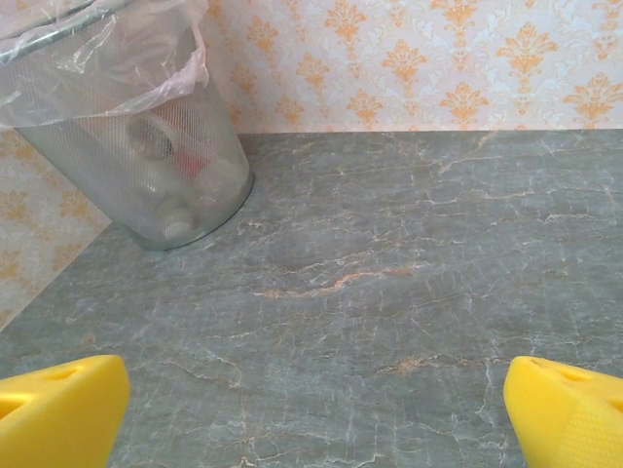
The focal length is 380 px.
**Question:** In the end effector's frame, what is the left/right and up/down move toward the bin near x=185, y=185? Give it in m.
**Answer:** Go 0.162 m left and 0.084 m down.

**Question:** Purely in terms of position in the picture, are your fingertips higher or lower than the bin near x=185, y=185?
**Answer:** The fingertips are lower in the picture.

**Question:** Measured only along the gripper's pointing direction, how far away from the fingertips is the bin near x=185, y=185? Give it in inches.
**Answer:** I'd say 15.0 in.

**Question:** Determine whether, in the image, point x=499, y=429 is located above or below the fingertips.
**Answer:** In the image, point x=499, y=429 is below the fingertips.

